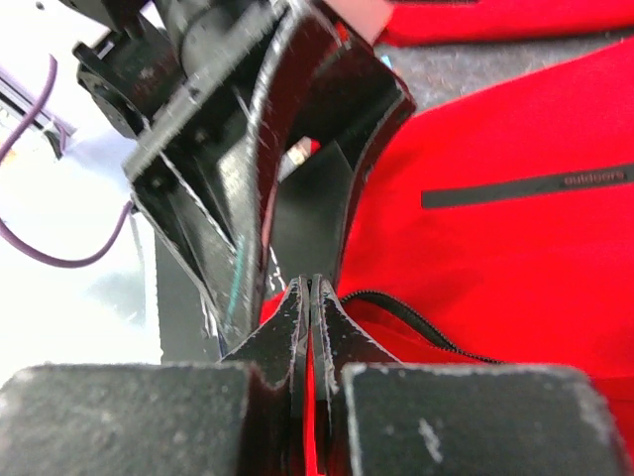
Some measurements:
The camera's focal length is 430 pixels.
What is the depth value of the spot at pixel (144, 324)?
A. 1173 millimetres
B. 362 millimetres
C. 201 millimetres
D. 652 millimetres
B. 362 millimetres
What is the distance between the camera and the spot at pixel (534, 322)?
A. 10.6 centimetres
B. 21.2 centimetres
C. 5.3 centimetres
B. 21.2 centimetres
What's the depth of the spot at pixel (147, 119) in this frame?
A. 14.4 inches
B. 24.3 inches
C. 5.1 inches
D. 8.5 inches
A. 14.4 inches
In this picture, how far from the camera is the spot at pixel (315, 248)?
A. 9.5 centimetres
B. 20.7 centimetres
B. 20.7 centimetres
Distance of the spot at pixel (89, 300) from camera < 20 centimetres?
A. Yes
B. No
B. No
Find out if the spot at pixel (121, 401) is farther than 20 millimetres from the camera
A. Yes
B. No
A. Yes
